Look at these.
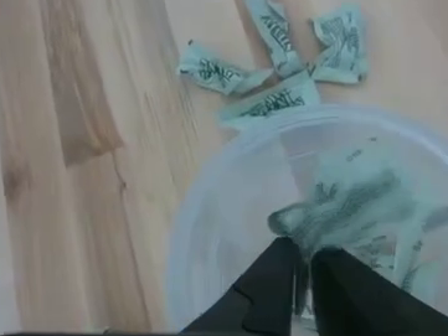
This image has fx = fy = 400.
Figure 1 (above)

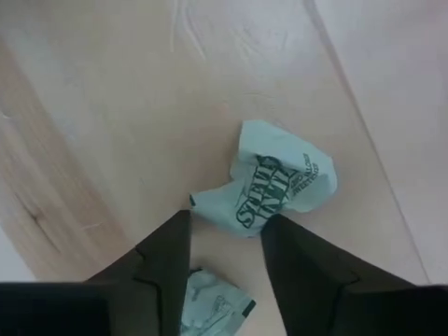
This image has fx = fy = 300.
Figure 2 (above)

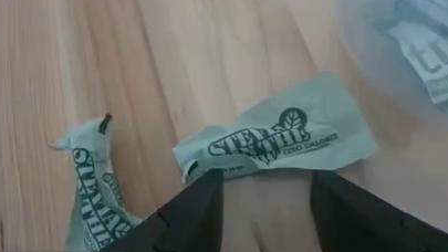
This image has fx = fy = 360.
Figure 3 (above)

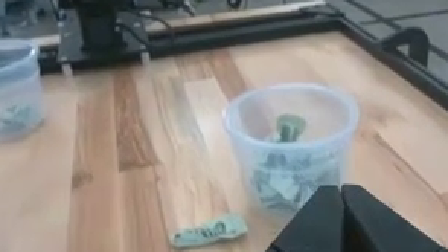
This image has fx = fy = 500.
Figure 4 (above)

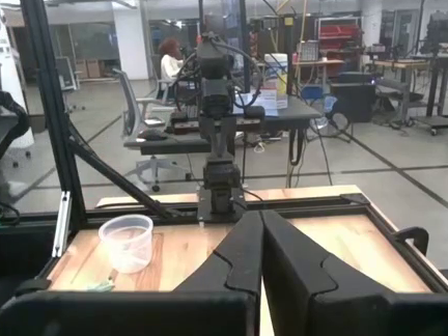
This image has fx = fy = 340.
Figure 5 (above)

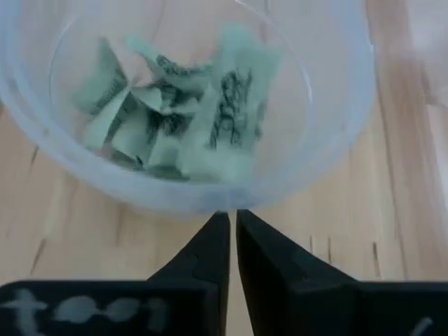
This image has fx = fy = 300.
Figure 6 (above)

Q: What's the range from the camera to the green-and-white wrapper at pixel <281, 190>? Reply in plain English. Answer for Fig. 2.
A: From where the picture was taken, the green-and-white wrapper at pixel <281, 190> is about 103 millimetres away.
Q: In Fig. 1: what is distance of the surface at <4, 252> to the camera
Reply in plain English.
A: The surface at <4, 252> appears at a camera distance of 251 millimetres.
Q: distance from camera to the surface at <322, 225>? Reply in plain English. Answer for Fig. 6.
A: The surface at <322, 225> has a depth from the camera of 159 millimetres.
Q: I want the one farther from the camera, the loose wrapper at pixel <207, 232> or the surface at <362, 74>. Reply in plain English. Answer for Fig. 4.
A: As for the loose wrapper at pixel <207, 232> and the surface at <362, 74>, the farther away is the surface at <362, 74>.
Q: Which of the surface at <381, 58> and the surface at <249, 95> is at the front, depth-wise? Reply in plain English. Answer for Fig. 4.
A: The surface at <381, 58> and the surface at <249, 95> differ in depth, and the closer of them is the surface at <249, 95>.
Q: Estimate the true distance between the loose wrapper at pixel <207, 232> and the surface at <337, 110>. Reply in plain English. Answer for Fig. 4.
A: Taking depth into account, the loose wrapper at pixel <207, 232> and the surface at <337, 110> are 143 millimetres apart.
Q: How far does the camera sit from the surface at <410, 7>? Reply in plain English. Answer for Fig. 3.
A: The surface at <410, 7> is at a depth of 109 millimetres.
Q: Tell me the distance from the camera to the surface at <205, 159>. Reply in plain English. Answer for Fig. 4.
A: Measured from the camera, the surface at <205, 159> is 501 millimetres away.
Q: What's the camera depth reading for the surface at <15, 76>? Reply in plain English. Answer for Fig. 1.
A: The camera is separated from the surface at <15, 76> by 286 millimetres.
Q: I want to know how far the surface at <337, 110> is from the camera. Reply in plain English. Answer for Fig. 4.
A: The camera sees the surface at <337, 110> at a depth of 395 millimetres.
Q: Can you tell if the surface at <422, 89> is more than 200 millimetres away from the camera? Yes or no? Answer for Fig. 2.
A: no
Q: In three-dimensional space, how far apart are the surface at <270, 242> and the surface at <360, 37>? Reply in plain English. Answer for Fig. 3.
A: The direct distance between the surface at <270, 242> and the surface at <360, 37> works out to 72 millimetres.
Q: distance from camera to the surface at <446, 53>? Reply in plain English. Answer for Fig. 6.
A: Looking through the camera, the surface at <446, 53> is about 226 millimetres away.
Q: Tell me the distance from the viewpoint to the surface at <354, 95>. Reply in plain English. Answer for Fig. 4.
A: Looking through the camera, the surface at <354, 95> is about 588 millimetres away.
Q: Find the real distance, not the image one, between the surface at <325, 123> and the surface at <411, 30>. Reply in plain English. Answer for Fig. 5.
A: The Euclidean distance from the surface at <325, 123> to the surface at <411, 30> measures 1765 millimetres.
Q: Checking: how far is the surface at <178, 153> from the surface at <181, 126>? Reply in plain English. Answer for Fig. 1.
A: A string stretched from the surface at <178, 153> to the surface at <181, 126> would measure 16 millimetres.
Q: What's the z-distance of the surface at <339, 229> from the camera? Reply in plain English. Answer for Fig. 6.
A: The camera depth at the surface at <339, 229> is 160 millimetres.
